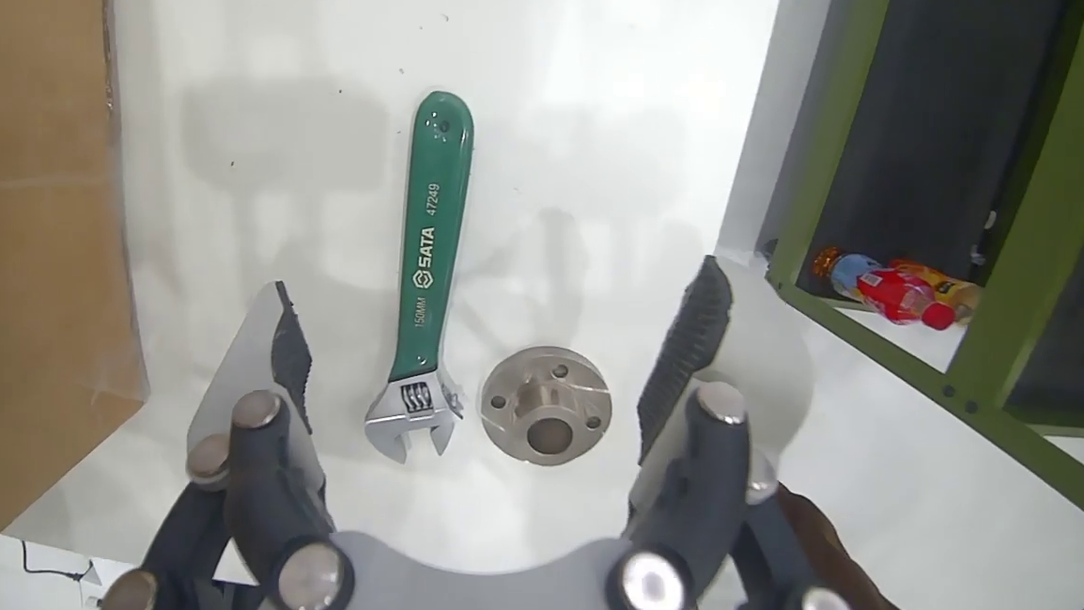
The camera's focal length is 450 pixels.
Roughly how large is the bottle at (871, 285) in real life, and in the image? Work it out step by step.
Physical size ≈ 20.3 cm
Endpoints: (814, 262), (954, 319)
Size in pixels = sqrt((954 - 814)^2 + (319 - 262)^2) = 151 px
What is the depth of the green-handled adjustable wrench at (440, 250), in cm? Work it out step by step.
Physical size ≈ 13.7 cm
Endpoints: (411, 430), (465, 104)
Size in pixels = sqrt((465 - 411)^2 + (430 - 104)^2) = 330 px
Distance from the camera = focal length * physical size / size in pixels = 450 * 13.7 / 330 = 18.7 cm
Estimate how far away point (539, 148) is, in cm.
16.5
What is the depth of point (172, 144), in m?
0.171
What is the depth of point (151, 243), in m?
0.185
